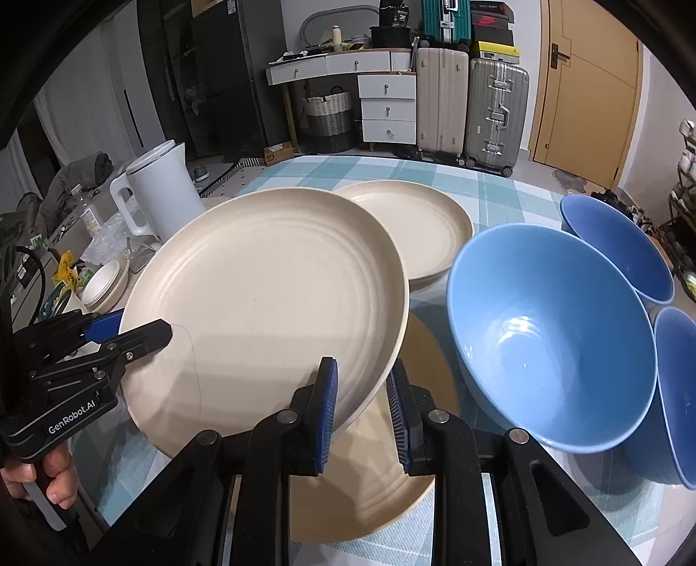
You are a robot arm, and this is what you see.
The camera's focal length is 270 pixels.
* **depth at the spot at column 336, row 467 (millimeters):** 162
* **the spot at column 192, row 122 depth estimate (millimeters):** 1826
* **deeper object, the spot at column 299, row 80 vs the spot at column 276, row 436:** spot at column 299, row 80
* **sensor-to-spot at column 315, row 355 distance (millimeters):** 147
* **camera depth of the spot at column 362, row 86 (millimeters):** 1377
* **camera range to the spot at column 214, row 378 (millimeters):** 141
